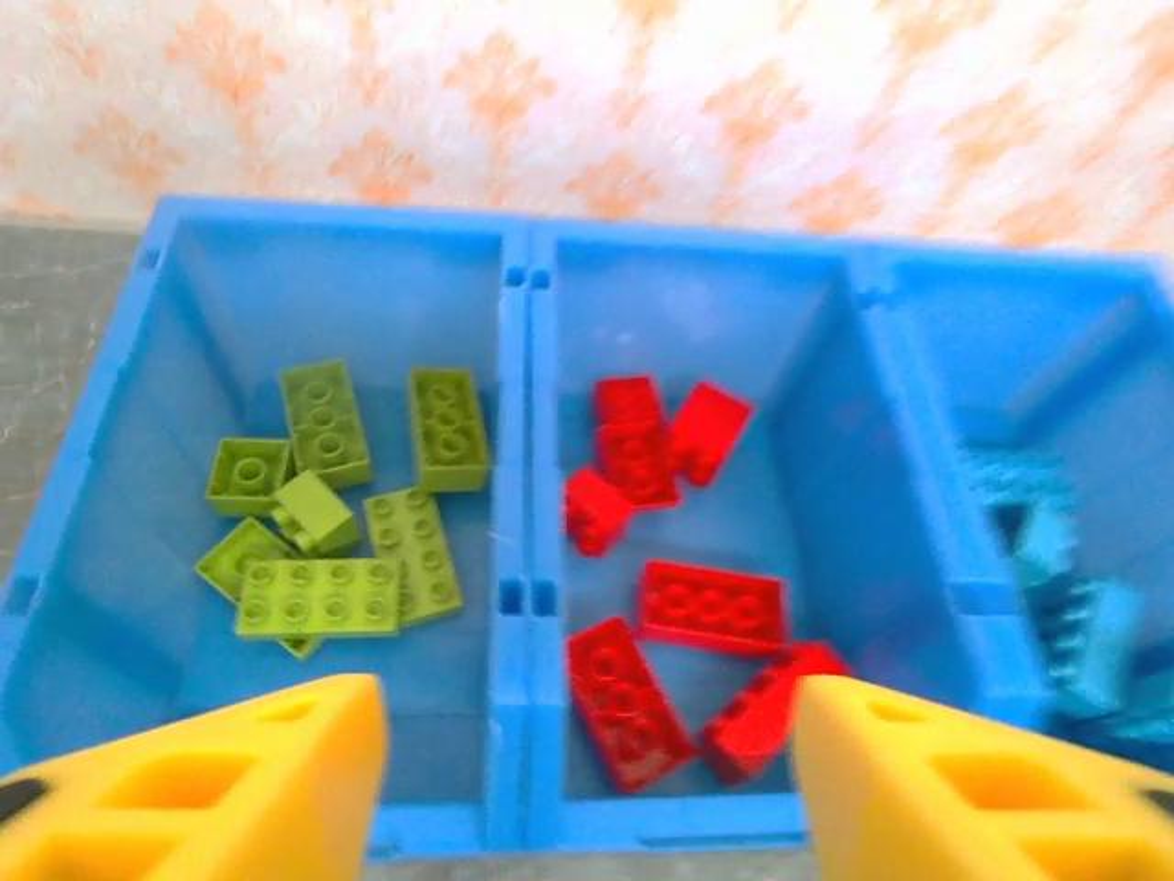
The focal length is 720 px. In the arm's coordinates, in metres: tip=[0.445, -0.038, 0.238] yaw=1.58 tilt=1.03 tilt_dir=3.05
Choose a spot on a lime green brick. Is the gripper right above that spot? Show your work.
Lime green brick: pixel (406, 527)
Where the gripper would land: (514, 825)
Error right in the picture ≈ -0.053 m
Error up in the picture ≈ 0.127 m
Picture right, in the arm's axes = (cos(yaw), sin(yaw)) = (cos(1.58), sin(1.58)) = (-0.009, 1.000)
Picture up, in the arm's axes = (-sin(yaw), cos(yaw)) = (-1.000, -0.009)
Move = error right * picture right + error up * picture up = -0.053 * (-0.009, 1.000) + 0.127 * (-1.000, -0.009) = (-0.127, -0.054) m
Goal = tip + move = (0.445, -0.038) + (-0.127, -0.054) = (0.318, -0.092) m
Length of the move = sqrt((-0.127)^2 + (-0.054)^2) = 0.138 m
Lined up (within 0.02 m)? 0.138 >= 0.02, so no
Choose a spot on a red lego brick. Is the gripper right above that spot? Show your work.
Red lego brick: pixel (637, 733)
Where the gripper would land: (514, 825)
Error right in the picture ≈ 0.050 m
Error up in the picture ≈ 0.038 m
Picture right, in the arm's axes = (cos(yaw), sin(yaw)) = (cos(1.58), sin(1.58)) = (-0.009, 1.000)
Picture up, in the arm's axes = (-sin(yaw), cos(yaw)) = (-1.000, -0.009)
Move = error right * picture right + error up * picture up = 0.050 * (-0.009, 1.000) + 0.038 * (-1.000, -0.009) = (-0.038, 0.050) m
Goal = tip + move = (0.445, -0.038) + (-0.038, 0.050) = (0.407, 0.012) m
Length of the move = sqrt((-0.038)^2 + 0.050^2) = 0.063 m
Lined up (within 0.02 m)? 0.063 >= 0.02, so no
